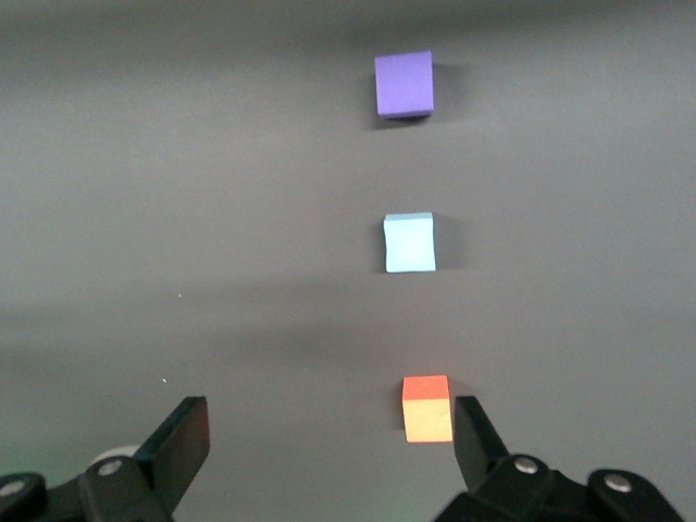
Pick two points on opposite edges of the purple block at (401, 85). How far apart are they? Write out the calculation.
Real size: about 6.4 cm
Edge pixels: (375, 87), (433, 84)
Size in the image = sqrt((433 - 375)^2 + (87 - 84)^2) = 58 px
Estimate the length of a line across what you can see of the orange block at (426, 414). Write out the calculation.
Real size: about 8.6 cm
Edge pixels: (424, 375), (428, 441)
Size in the image = sqrt((428 - 424)^2 + (441 - 375)^2) = 66 px
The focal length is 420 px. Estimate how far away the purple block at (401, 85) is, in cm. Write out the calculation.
Distance from the camera = focal length * real size / size in the image = 420 * 6.4 / 58 = 46.3 cm
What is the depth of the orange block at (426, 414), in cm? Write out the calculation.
Distance from the camera = focal length * real size / size in the image = 420 * 8.6 / 66 = 54.7 cm
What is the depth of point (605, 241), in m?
0.519
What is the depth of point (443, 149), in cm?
52.2
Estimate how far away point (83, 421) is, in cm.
71.5
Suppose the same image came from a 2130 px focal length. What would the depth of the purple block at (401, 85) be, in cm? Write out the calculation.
Distance from the camera = focal length * real size / size in the image = 2130 * 6.4 / 58 = 235.0 cm
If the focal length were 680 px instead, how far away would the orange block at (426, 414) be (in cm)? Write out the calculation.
Distance from the camera = focal length * real size / size in the image = 680 * 8.6 / 66 = 88.6 cm
